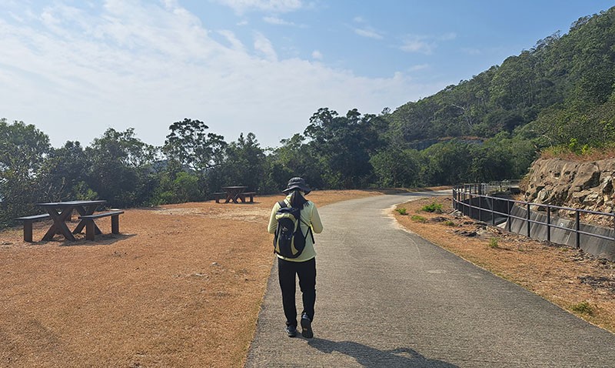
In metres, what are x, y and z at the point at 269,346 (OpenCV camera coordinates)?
(-0.36, 1.53, 4.11)

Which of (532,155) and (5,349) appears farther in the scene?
(532,155)

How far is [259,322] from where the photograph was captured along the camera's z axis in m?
4.81

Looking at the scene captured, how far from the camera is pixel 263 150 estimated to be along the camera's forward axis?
1586 inches

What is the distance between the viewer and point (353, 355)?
3.89m

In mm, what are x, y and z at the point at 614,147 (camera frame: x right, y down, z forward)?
(10892, -1295, 15359)

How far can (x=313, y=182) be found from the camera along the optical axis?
1817 inches

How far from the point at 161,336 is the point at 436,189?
147 feet

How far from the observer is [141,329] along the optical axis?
4.55 m

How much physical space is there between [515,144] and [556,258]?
2054 inches

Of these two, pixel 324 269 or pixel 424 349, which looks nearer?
pixel 424 349

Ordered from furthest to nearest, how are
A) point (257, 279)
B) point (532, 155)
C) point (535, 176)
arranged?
point (532, 155)
point (535, 176)
point (257, 279)

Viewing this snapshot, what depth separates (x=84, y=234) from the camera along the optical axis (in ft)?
40.8

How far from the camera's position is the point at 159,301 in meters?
5.61

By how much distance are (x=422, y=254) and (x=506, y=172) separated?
4607 centimetres

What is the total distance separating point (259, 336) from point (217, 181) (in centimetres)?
3332

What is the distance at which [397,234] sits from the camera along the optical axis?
42.8 ft

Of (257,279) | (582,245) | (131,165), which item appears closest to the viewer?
(257,279)

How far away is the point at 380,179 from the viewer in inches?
1940

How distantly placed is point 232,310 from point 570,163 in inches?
644

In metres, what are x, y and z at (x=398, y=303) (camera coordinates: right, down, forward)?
(1.18, 1.54, 5.59)

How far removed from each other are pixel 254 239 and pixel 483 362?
8.41 m

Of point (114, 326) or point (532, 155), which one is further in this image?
point (532, 155)
